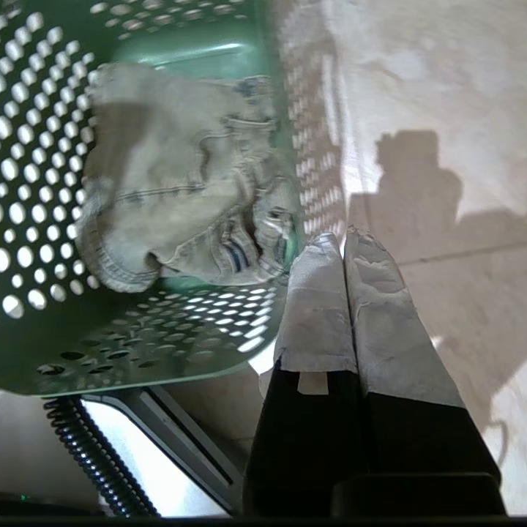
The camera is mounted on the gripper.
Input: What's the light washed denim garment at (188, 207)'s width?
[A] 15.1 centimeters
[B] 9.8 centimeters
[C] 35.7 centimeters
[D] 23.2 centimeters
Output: D
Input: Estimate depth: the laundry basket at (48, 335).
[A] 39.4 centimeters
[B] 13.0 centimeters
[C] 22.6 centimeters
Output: A
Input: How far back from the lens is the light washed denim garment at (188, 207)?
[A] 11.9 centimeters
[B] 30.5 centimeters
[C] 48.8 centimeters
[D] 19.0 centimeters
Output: C
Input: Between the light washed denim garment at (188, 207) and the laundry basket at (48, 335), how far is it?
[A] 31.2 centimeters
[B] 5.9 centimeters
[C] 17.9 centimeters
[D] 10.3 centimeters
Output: C
